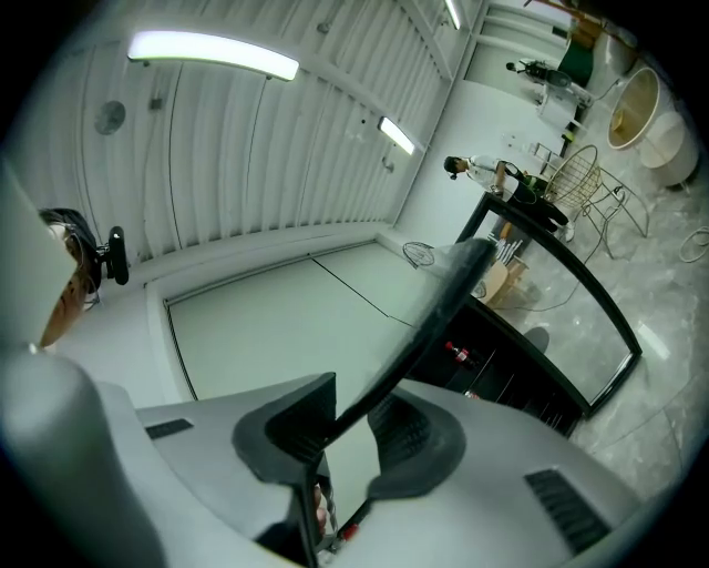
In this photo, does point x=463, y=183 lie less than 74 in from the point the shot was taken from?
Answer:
Nope.
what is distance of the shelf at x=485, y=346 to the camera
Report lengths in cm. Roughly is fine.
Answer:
Approximately 54 cm.
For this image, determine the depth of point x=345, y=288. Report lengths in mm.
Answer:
Approximately 1901 mm.
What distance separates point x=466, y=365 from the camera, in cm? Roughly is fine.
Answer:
Approximately 57 cm.
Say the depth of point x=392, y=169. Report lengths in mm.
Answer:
Approximately 2822 mm.
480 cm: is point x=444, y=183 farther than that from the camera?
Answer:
Nope.
